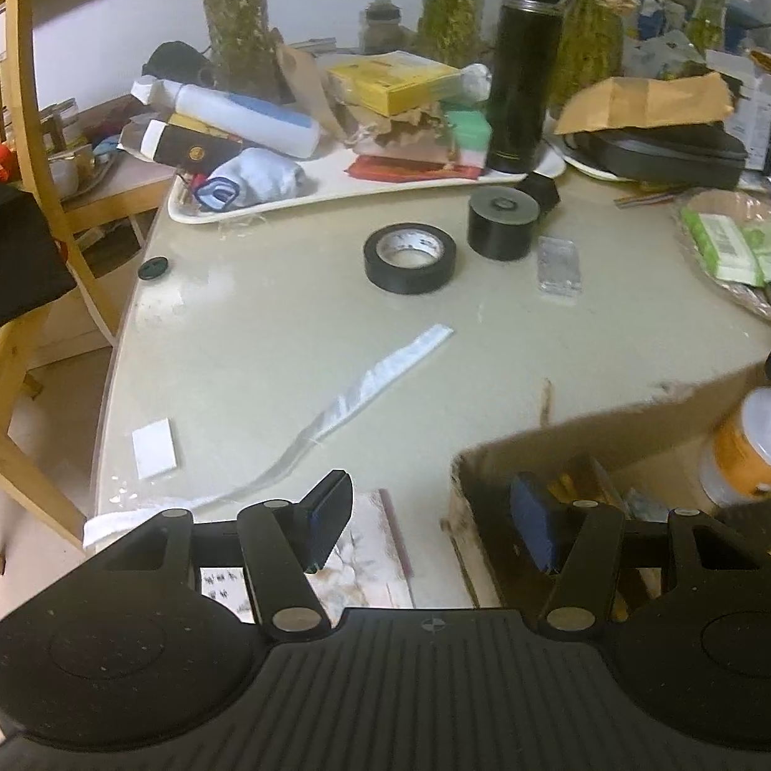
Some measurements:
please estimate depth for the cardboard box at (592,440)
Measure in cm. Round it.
Approximately 21 cm.
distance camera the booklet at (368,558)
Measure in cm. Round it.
Approximately 22 cm.
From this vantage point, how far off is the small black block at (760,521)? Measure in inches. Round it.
Approximately 8 in.
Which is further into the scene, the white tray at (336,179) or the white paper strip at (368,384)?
The white tray.
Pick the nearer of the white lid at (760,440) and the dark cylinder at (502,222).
The white lid.
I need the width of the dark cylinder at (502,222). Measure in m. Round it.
Approximately 0.06 m.
